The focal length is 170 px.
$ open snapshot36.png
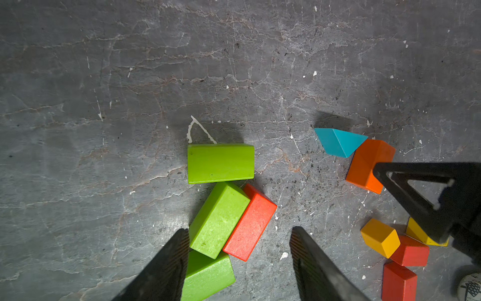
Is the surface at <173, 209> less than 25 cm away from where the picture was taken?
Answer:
Yep
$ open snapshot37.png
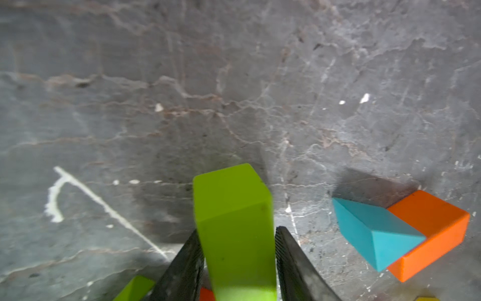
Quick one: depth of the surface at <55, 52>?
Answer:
6 cm
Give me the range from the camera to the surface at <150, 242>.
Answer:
9 cm
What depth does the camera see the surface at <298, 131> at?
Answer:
9 cm
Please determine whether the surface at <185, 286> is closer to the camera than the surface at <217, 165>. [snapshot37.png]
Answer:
Yep
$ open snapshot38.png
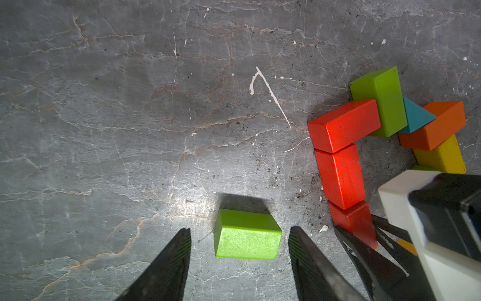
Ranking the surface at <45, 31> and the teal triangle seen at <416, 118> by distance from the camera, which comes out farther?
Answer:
The teal triangle seen at <416, 118>
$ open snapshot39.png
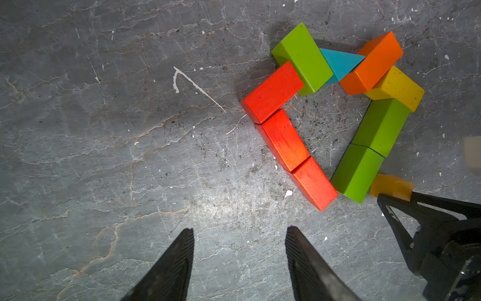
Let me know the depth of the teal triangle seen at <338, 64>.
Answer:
18 cm
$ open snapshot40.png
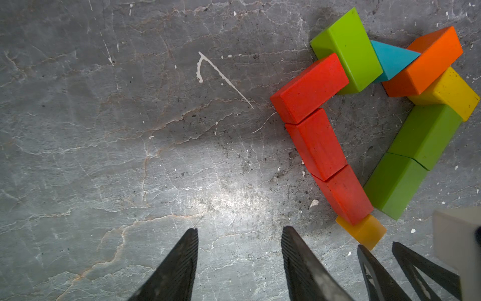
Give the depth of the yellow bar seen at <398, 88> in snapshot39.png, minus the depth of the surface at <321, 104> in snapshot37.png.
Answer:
10 cm
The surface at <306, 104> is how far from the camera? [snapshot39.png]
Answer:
21 cm
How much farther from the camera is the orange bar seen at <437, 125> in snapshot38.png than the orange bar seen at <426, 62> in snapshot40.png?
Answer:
3 cm
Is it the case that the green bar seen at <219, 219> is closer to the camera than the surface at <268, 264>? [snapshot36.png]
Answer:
Yep
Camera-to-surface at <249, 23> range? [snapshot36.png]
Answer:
17 cm
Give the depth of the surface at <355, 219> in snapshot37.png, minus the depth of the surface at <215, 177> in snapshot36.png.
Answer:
-5 cm
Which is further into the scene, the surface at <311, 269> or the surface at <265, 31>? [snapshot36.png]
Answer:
The surface at <265, 31>
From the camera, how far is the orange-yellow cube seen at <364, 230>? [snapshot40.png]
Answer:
18 cm
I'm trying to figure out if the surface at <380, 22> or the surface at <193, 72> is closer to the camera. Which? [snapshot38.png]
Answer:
The surface at <193, 72>
